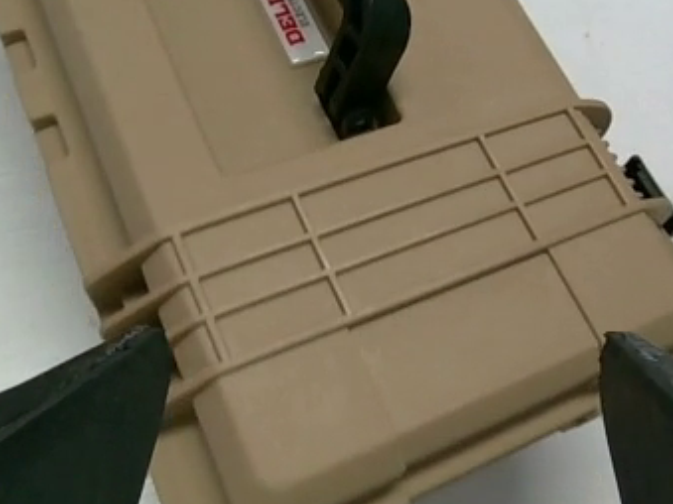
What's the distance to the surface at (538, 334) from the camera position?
292 mm
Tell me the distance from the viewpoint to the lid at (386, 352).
282 mm
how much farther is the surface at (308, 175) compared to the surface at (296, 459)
45 mm
